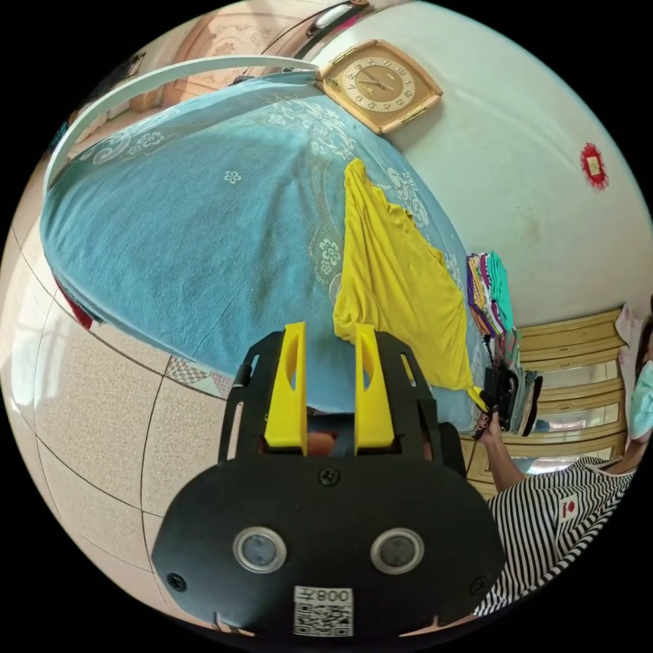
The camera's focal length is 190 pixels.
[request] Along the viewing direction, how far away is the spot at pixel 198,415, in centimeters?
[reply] 58.4 cm.
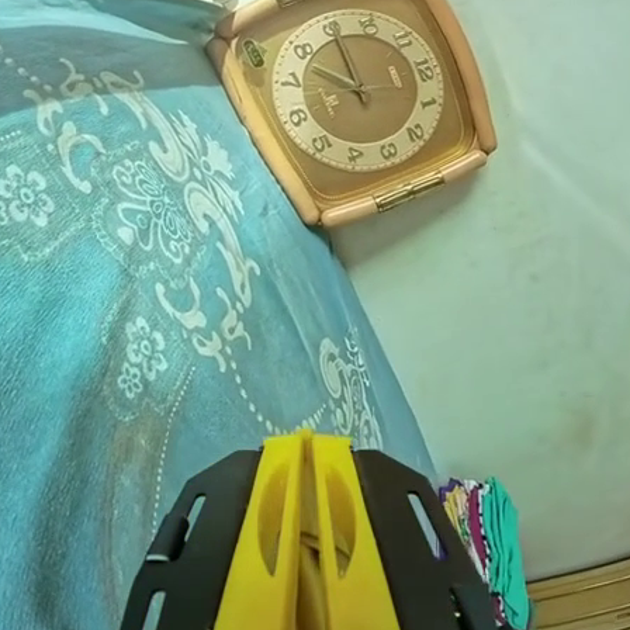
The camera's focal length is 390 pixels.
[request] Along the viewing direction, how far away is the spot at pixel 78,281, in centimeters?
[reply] 21.1 cm.
